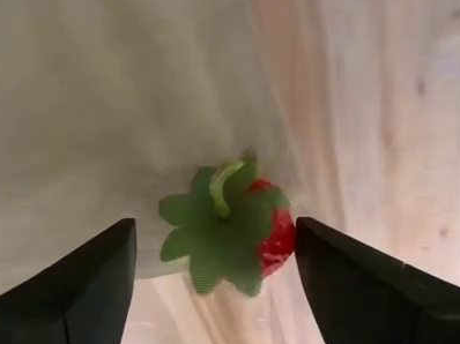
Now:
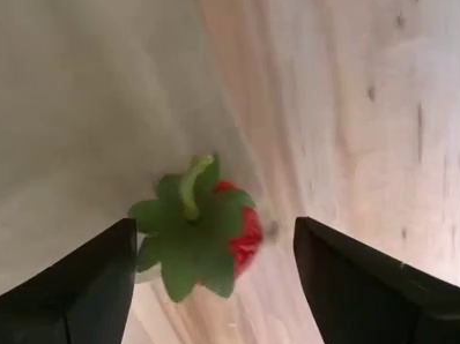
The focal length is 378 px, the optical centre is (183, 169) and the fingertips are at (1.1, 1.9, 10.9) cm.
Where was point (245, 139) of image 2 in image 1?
[289, 133]
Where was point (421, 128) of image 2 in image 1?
out of view
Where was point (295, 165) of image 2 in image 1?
[337, 160]
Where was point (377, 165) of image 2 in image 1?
[422, 161]
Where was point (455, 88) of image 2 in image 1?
out of view
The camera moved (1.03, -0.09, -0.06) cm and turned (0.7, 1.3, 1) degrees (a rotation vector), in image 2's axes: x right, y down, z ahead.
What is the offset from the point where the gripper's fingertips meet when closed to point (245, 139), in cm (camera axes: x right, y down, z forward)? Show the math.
Match in image 1: (289, 133)
Lens distortion: small
Corrected for the turn = (289, 133) rotated by (-0.7, -1.3, -1) degrees = (279, 136)
Shift in x = 279 − 245 = 34 px
Pixels from centre = 279 − 183 = 96 px
Depth = (focal length × move right − pixels from centre × move ahead) ÷ shift = (378 × 1.03 − 96 × (-0.06)) ÷ 34 = (389.34 − (-5.76)) ÷ 34 = 395.1 ÷ 34 = 11.6 cm
Right of the camera = (x − centre x) × depth ÷ focal length = (245 − 183) × 11.6 ÷ 378 = 1.9 cm
Down from the camera = (y − centre y) × depth ÷ focal length = (139 − 169) × 11.6 ÷ 378 = -0.9 cm
Offset = (right, down, depth) − fingertips = (1.9, -0.9, 11.6) − (1.1, 1.9, 10.9) = (0.8, -2.8, 0.7) cm
Between the fingers? no
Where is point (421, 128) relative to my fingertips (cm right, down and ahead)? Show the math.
Match in image 1: out of view, so can't triangulate
Estimated depth ≈ 11.4 cm
Right of the camera = (x − centre x) × depth ÷ focal length = (421 − 183) × 11.4 ÷ 378 = 7.2 cm
Down from the camera = (y − centre y) × depth ÷ focal length = (128 − 169) × 11.4 ÷ 378 = -1.2 cm
Offset = (right, down, depth) − fingertips = (7.2, -1.2, 11.4) − (1.1, 1.9, 10.9) = (6.1, -3.1, 0.5) cm
Between the fingers? no
